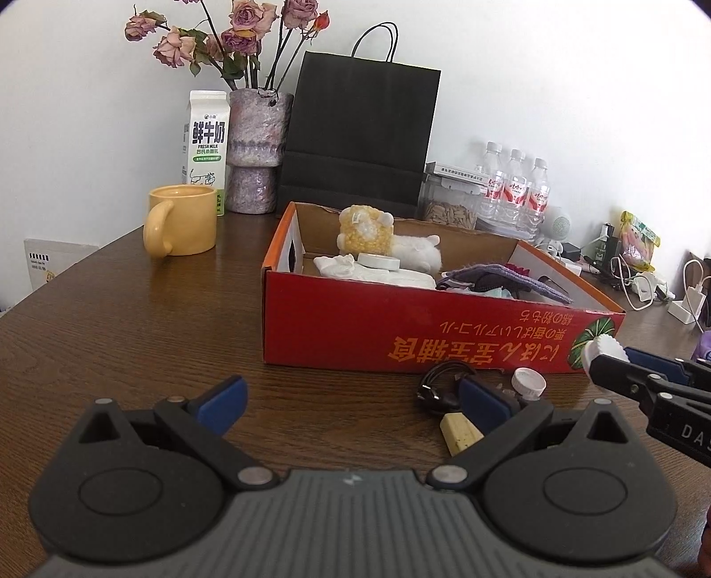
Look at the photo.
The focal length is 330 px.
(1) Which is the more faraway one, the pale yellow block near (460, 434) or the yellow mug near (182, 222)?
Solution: the yellow mug
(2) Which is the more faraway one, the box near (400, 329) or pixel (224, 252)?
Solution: pixel (224, 252)
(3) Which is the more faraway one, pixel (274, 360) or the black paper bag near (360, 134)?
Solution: the black paper bag near (360, 134)
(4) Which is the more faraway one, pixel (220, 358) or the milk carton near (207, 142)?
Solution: the milk carton near (207, 142)
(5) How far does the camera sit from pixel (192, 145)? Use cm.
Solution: 47.1 cm
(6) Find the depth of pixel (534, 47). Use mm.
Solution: 517 mm
